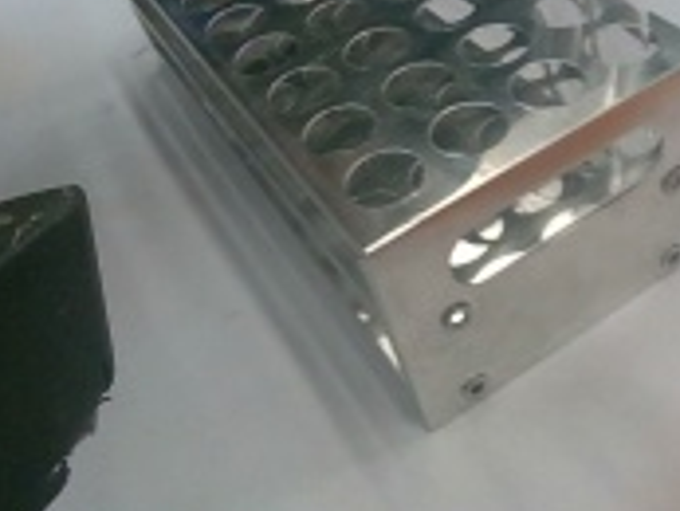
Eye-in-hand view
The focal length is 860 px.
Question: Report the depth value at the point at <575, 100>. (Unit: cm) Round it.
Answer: Around 20 centimeters.

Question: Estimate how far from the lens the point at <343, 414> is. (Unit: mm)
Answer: 244 millimeters, roughly.

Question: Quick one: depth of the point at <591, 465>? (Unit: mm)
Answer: It's about 212 millimeters away.

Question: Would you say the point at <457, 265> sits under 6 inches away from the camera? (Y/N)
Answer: N

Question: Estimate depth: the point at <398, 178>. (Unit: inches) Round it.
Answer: Approximately 8 inches.

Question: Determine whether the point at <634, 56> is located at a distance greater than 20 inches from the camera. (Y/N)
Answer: N

